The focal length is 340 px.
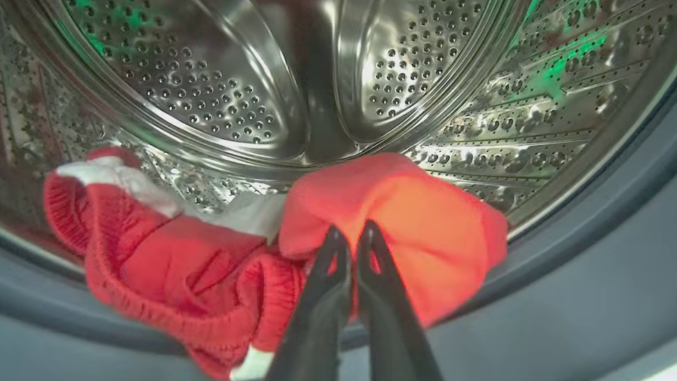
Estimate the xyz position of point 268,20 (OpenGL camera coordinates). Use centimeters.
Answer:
(-7.0, 16.9, -33.9)

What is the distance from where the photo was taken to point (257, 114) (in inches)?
14.78

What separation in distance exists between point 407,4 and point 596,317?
0.323 metres

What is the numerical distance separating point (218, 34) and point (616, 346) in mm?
382

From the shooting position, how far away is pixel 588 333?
121 mm

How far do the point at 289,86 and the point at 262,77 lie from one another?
0.029 m

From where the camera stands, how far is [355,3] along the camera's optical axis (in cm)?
33.6

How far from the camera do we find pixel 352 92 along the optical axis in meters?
0.376

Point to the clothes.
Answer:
(407,211)

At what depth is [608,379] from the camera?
0.365 feet

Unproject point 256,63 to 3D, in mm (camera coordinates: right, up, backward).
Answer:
(-85, 133, -357)

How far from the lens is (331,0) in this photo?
1.083 ft

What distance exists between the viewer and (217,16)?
1.096 ft

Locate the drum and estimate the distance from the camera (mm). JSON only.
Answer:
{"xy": [199, 72], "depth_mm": 353}

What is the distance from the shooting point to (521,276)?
0.147m

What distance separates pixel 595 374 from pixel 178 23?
1.322 ft
